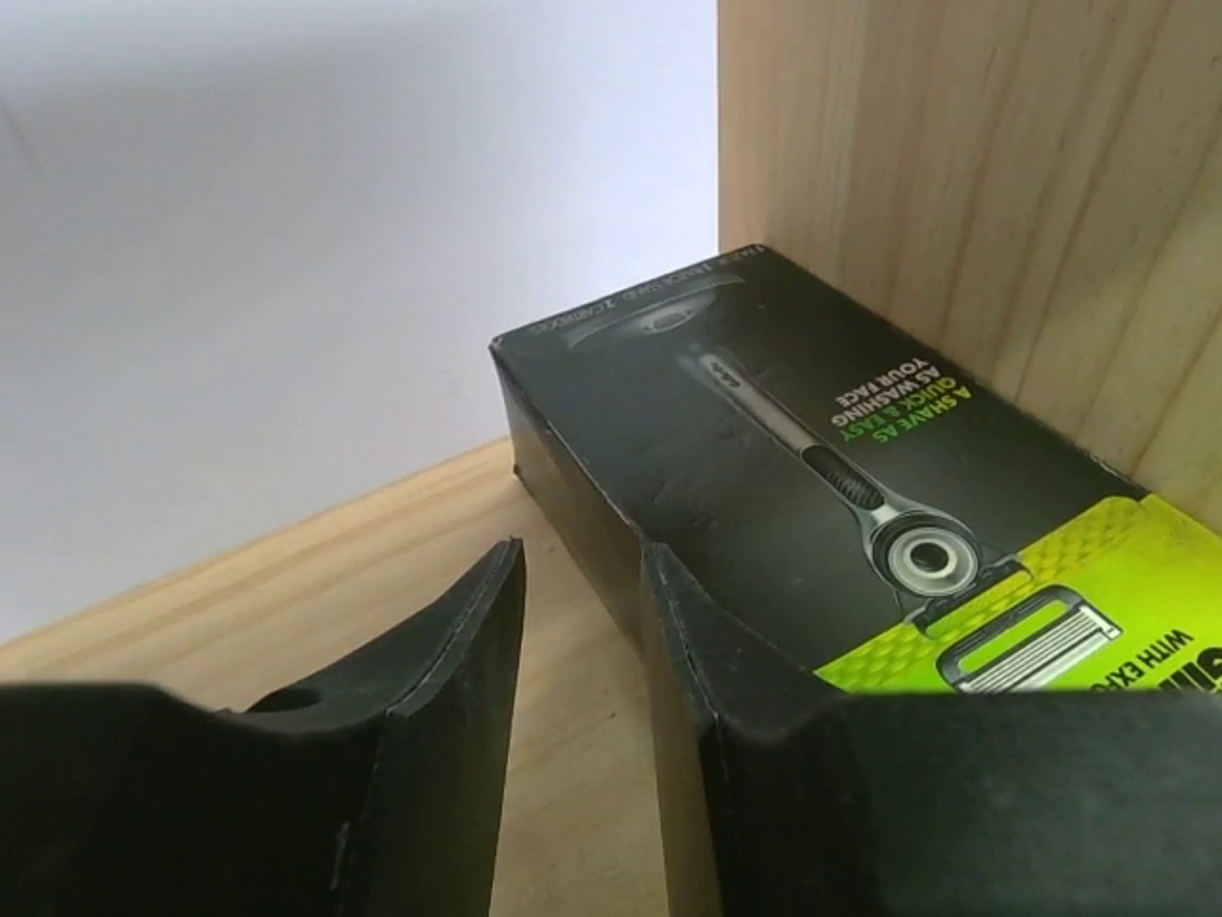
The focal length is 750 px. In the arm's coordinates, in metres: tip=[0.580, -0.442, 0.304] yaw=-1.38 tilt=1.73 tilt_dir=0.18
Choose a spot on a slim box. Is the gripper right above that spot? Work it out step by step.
Slim box: at (902, 533)
Going straight down, the gripper lands at: (605, 709)
Gap right in the image: about 0.064 m
Gap up in the image: about 0.003 m
Image right, in the arm's axes = (cos(yaw), sin(yaw)) = (cos(-1.38), sin(-1.38)) = (0.190, -0.982)
Image up, in the arm's axes = (-sin(yaw), cos(yaw)) = (0.982, 0.190)
Move = gap right * image right + gap up * image up = 0.064 * (0.190, -0.982) + 0.003 * (0.982, 0.190) = (0.015, -0.062) m
Target = tip + move = (0.580, -0.442) + (0.015, -0.062) = (0.595, -0.504) m
Length of the move = sqrt(0.015^2 + (-0.062)^2) = 0.064 m
Lined up (within 0.02 m)? 0.064 >= 0.02, so no
